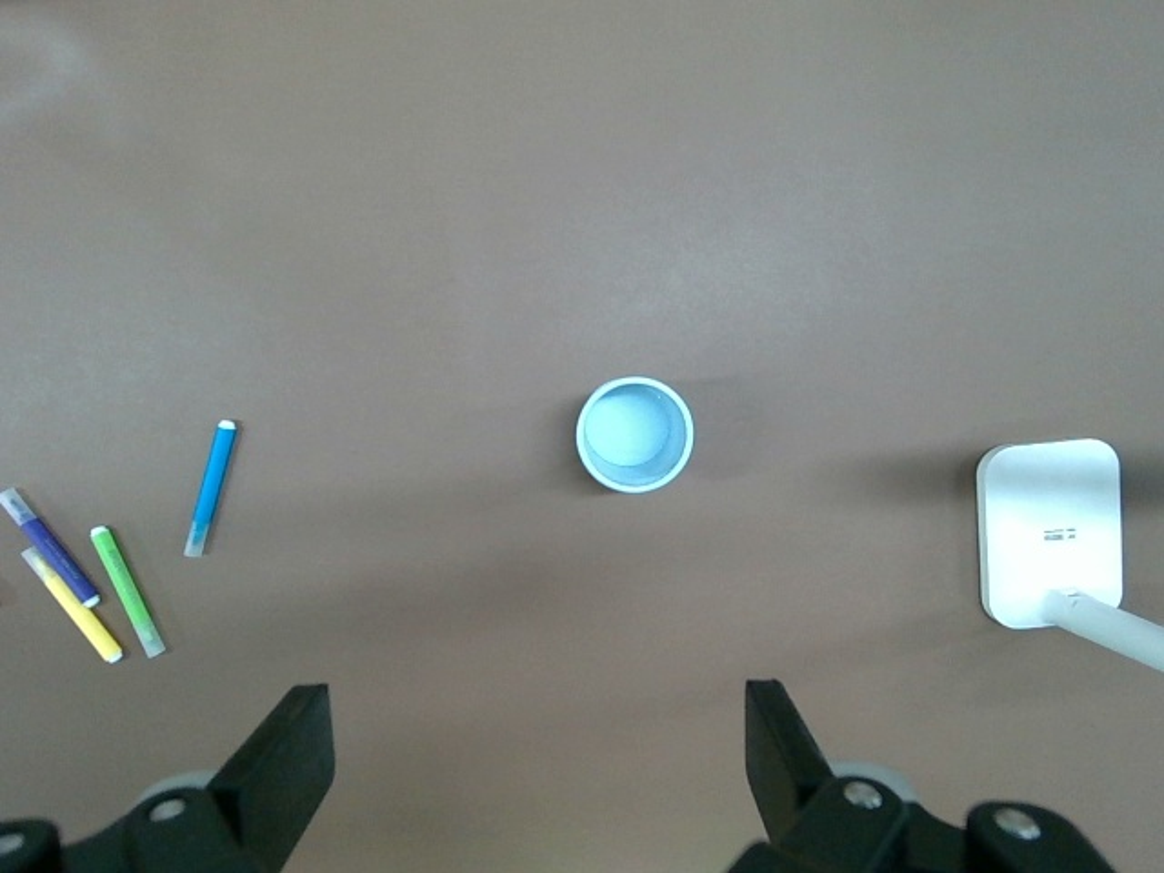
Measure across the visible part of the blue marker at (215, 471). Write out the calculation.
True span ~ 13.4 cm
Opposite edges: (193, 555), (229, 420)
Span in pixels = sqrt((229 - 193)**2 + (555 - 420)**2) = 140 px
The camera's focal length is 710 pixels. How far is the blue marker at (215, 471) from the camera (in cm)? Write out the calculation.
Distance = focal length * true span / span in pixels = 710 * 13.4 / 140 = 68.0 cm
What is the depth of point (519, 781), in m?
0.675
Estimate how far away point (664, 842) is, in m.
0.677
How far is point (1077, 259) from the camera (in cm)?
61.2
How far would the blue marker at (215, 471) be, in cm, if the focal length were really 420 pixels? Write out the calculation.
Distance = focal length * true span / span in pixels = 420 * 13.4 / 140 = 40.2 cm
